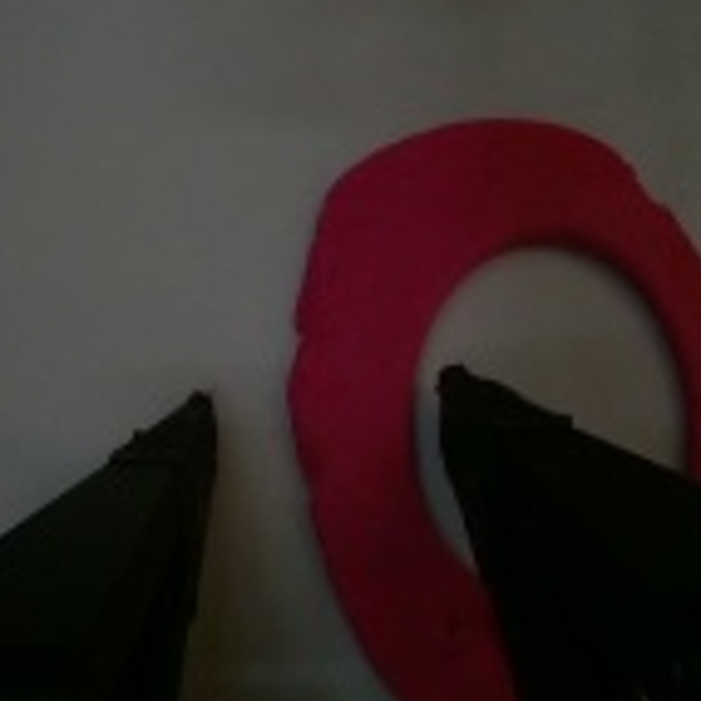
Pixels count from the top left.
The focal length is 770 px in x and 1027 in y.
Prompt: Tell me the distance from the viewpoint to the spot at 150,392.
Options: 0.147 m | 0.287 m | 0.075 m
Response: 0.147 m

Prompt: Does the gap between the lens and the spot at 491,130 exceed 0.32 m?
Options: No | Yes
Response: No

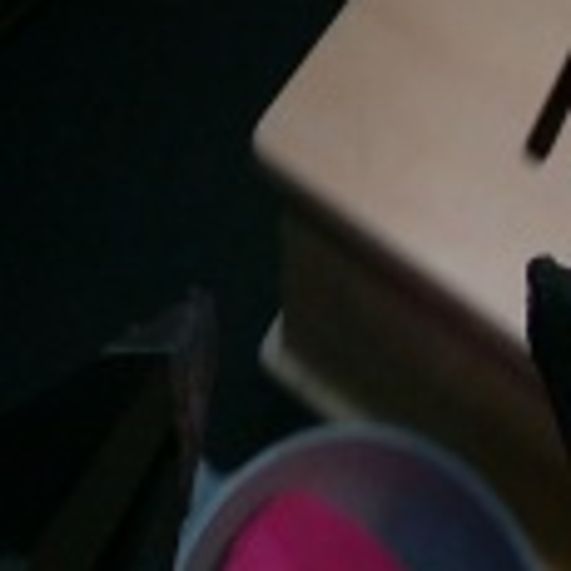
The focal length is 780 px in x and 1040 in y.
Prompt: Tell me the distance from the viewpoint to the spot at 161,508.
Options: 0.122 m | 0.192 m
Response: 0.122 m

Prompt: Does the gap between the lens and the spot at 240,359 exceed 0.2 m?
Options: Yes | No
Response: Yes

